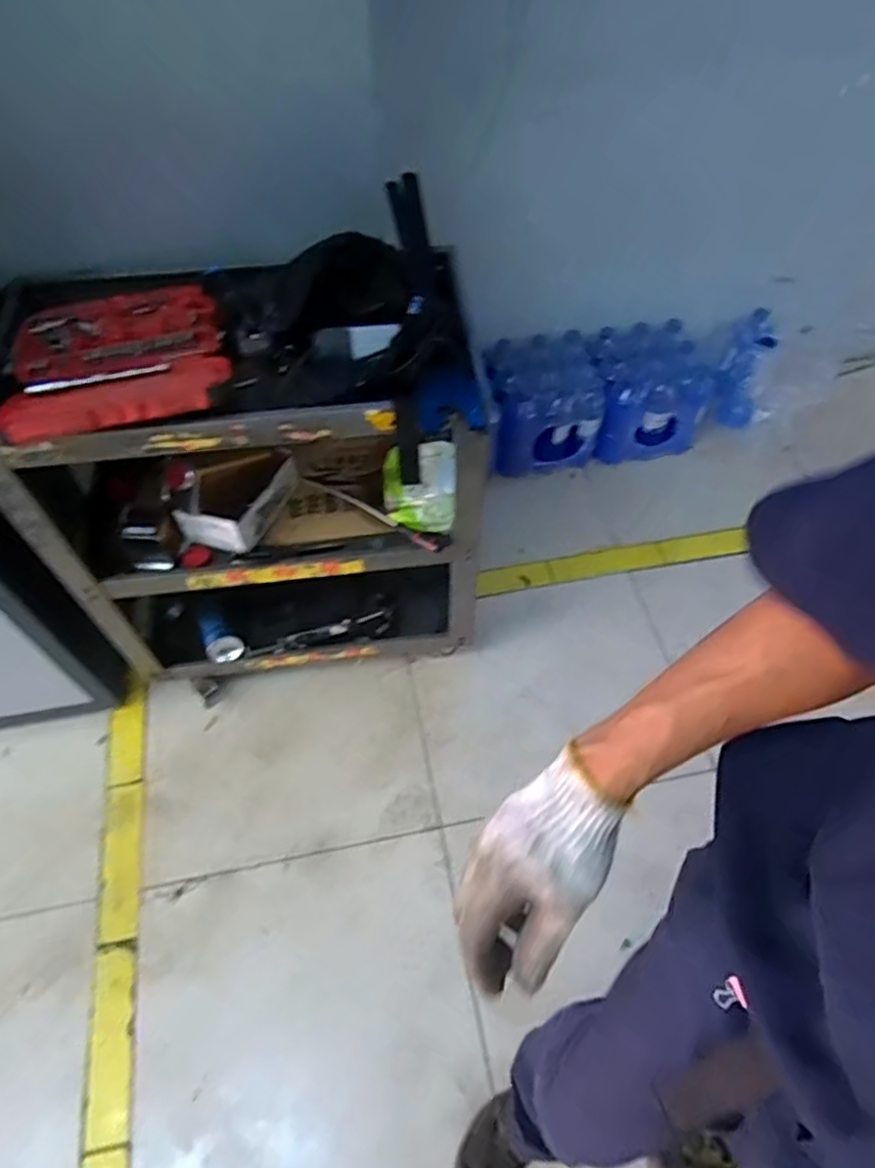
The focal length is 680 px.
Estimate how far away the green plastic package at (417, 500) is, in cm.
123.2
